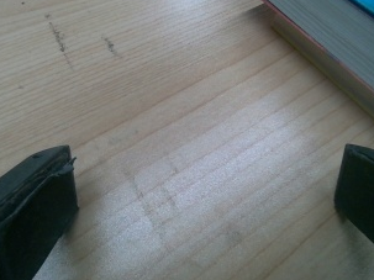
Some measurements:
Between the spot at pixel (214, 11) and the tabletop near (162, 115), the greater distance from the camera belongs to the spot at pixel (214, 11).
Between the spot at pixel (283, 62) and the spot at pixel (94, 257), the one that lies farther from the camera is the spot at pixel (283, 62).
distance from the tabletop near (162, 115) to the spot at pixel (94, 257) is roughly 2in
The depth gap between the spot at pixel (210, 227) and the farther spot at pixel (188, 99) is 1in.
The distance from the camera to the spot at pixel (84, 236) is 4in.
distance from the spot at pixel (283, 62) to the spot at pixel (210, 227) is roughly 3in
